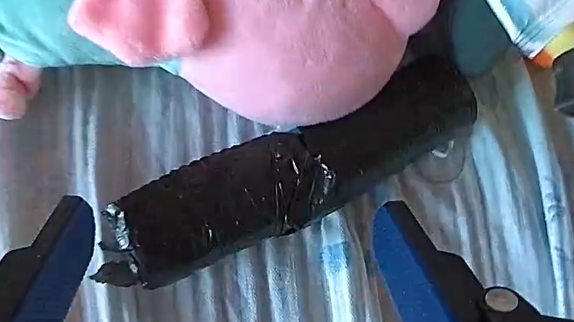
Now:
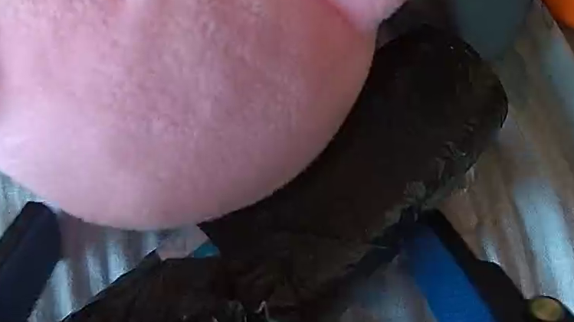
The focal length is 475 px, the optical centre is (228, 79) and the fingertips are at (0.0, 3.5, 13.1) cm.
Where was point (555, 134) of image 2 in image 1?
[509, 124]
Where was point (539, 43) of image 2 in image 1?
[511, 72]
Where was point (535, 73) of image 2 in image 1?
[502, 89]
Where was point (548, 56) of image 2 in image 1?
[512, 74]
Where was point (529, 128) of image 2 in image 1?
[491, 116]
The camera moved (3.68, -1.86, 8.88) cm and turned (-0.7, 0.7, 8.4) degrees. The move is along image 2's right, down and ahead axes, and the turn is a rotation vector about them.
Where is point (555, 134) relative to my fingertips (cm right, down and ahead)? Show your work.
Same point in image 1: (509, 124)
Lens distortion: too large to triangulate
Depth by eye ≈ 13.6 cm
Right of the camera ≈ 11.5 cm
Down from the camera ≈ 1.9 cm
Offset = (right, down, depth) - fingertips = (11.5, 1.9, 13.6) - (0.0, 3.5, 13.1) = (11.5, -1.6, 0.5) cm
Between the fingers? no
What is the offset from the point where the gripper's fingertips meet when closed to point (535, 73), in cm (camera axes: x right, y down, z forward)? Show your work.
Same point in image 1: (502, 89)
Lens distortion: too large to triangulate
Depth by eye ≈ 14.6 cm
Right of the camera ≈ 11.1 cm
Down from the camera ≈ -0.2 cm
Offset = (right, down, depth) - fingertips = (11.1, -0.2, 14.6) - (0.0, 3.5, 13.1) = (11.1, -3.7, 1.5) cm
Between the fingers? no
